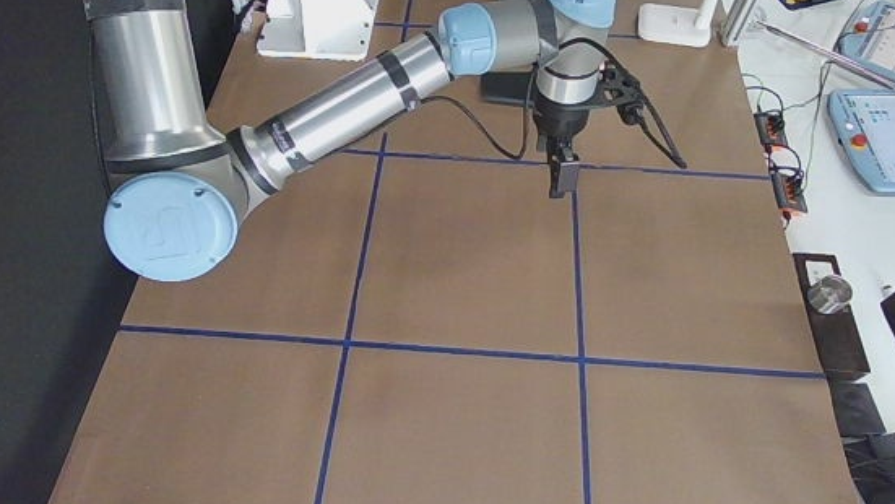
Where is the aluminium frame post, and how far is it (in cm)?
(731, 33), 141.1 cm
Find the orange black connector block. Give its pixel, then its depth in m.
(785, 165), 1.352 m
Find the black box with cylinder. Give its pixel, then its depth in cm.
(827, 293), 108.3 cm
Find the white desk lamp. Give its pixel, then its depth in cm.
(678, 25), 144.8 cm
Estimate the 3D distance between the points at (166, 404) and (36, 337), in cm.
23.9
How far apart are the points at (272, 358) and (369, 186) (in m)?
0.38
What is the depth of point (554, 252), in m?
1.12
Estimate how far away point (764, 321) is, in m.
1.04
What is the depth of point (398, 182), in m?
1.22
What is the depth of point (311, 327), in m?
1.04
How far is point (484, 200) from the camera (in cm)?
118.7
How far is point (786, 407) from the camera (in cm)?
96.3
